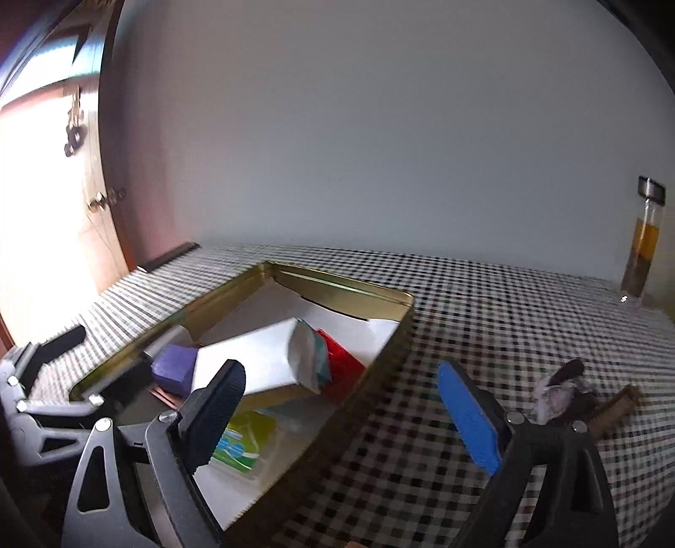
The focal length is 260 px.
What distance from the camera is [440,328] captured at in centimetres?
24.9

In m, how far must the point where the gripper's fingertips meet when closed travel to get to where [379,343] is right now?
0.105

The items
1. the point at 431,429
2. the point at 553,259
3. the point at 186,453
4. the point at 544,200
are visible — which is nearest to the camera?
the point at 186,453

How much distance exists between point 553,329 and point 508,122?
29.1 cm

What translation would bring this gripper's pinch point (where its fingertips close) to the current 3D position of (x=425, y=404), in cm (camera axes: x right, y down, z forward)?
(6.3, 5.1, 4.5)

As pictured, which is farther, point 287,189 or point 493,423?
point 287,189

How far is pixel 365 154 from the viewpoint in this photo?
0.371 meters

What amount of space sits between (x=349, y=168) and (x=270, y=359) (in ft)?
1.174

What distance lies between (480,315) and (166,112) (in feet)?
2.741

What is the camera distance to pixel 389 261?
398 mm

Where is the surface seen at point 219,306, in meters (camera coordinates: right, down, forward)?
(-0.135, 0.019, 0.263)

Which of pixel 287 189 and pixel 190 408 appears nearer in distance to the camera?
pixel 190 408

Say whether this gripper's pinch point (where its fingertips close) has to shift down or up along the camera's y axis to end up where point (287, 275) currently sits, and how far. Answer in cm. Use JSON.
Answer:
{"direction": "up", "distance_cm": 5.3}

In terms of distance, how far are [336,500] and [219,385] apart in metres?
0.104

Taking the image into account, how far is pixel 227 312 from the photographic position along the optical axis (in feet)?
0.895

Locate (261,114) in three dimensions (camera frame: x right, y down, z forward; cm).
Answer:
(-15.1, -33.1, 39.2)

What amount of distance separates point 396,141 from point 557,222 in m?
0.290

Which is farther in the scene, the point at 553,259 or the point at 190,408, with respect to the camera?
the point at 553,259

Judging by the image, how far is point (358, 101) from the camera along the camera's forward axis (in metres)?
0.328

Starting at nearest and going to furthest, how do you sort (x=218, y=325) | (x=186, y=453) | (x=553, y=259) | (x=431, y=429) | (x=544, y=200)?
(x=186, y=453) < (x=431, y=429) < (x=218, y=325) < (x=544, y=200) < (x=553, y=259)

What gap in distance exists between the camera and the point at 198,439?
0.063 m

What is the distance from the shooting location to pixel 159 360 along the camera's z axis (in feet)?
0.551

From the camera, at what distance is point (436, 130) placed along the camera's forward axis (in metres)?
0.311

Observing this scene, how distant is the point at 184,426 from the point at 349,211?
41.6cm

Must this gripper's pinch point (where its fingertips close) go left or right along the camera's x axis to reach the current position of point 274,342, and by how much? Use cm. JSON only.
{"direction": "left", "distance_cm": 3.8}

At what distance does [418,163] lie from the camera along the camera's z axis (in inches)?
13.73

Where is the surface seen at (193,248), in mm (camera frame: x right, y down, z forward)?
(-362, -101, 552)
